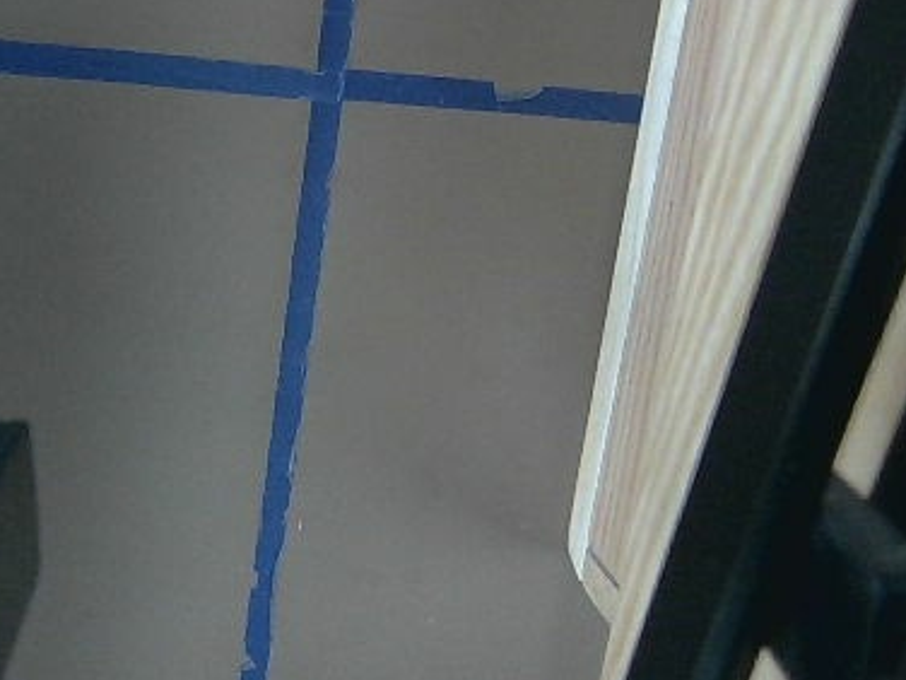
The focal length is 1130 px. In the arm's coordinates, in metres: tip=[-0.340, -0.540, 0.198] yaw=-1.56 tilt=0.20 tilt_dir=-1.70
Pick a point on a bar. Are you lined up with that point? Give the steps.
Bar: at (873, 201)
Spot straight below the gripper: (218, 155)
Error right in the image ~ 0.034 m
Error up in the image ~ 0.048 m, ignoring height (the point only appears below the landing spot because of the viewpoint)
Image right, in the arm's axes = (cos(yaw), sin(yaw)) = (cos(-1.56), sin(-1.56)) = (0.011, -1.000)
Image up, in the arm's axes = (-sin(yaw), cos(yaw)) = (1.000, 0.011)
Move = error right * image right + error up * image up = 0.034 * (0.011, -1.000) + 0.048 * (1.000, 0.011) = (0.048, -0.033) m
New position = tip + move = (-0.340, -0.540) + (0.048, -0.033) = (-0.292, -0.573) m
Distance to move = sqrt(0.048**2 + (-0.033)**2) = 0.058 m
Lined up (within 0.02 m)? 0.058 >= 0.02, so no
